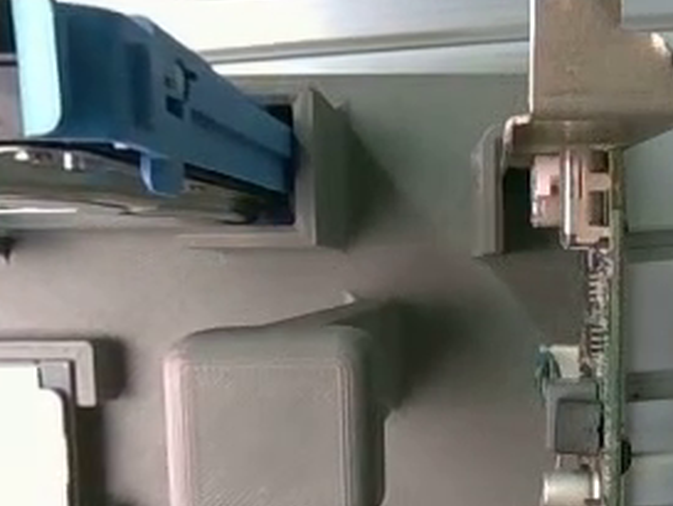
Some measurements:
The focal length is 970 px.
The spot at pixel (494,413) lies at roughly 0.269m from the camera.
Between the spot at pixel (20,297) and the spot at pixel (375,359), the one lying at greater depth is the spot at pixel (20,297).
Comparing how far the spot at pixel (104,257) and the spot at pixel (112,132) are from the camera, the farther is the spot at pixel (104,257).
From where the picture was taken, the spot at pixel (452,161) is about 0.271m away.
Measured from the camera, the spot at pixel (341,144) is 0.266m away.
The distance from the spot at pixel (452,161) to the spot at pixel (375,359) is 0.138m.
